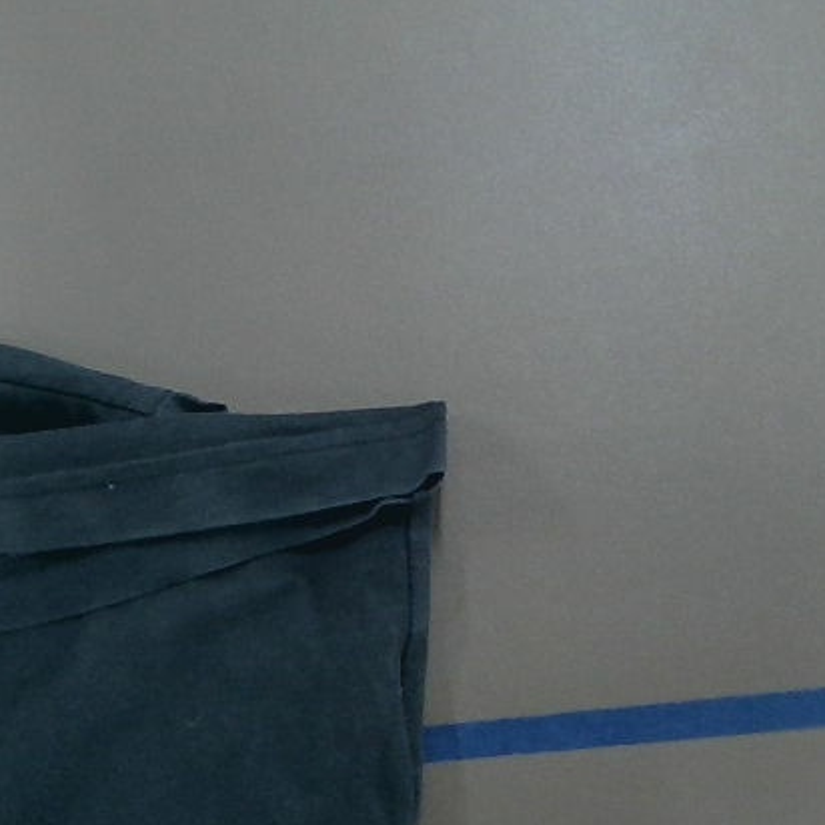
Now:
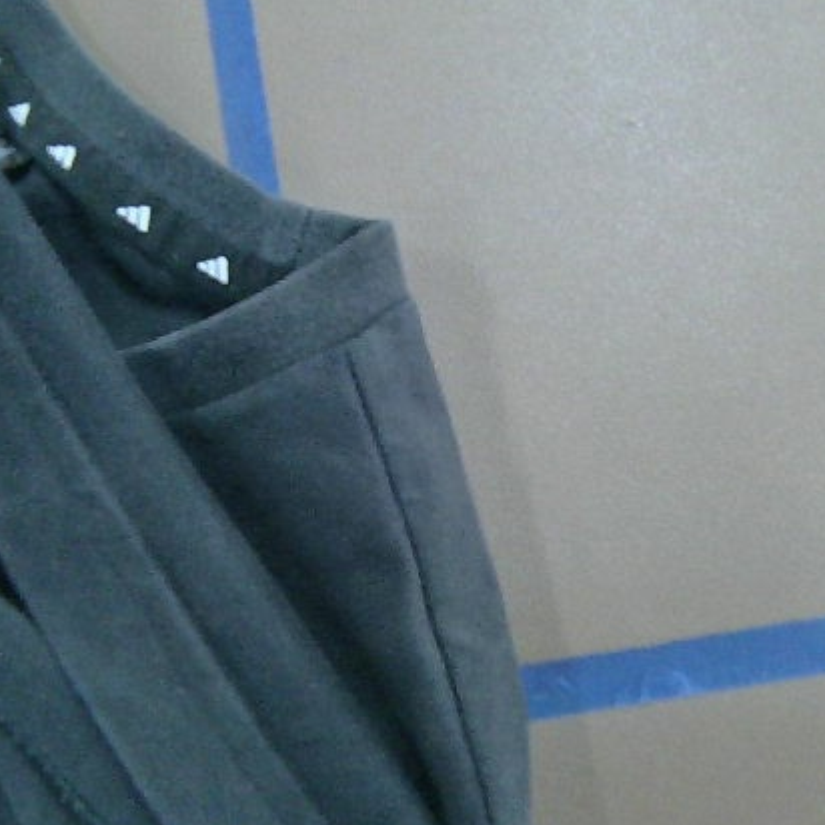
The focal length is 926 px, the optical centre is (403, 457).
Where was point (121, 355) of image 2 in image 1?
out of view
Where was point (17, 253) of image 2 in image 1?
out of view
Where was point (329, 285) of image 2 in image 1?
out of view
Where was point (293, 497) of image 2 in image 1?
out of view
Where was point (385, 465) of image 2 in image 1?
out of view
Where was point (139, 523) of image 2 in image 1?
out of view
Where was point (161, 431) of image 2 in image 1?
out of view
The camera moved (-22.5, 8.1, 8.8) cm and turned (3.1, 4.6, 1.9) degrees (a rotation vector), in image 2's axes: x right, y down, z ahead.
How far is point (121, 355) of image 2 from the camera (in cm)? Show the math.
In image 1: out of view, so can't triangulate
Depth ~ 17.4 cm
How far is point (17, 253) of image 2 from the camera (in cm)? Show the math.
In image 1: out of view, so can't triangulate
Depth ~ 17.3 cm
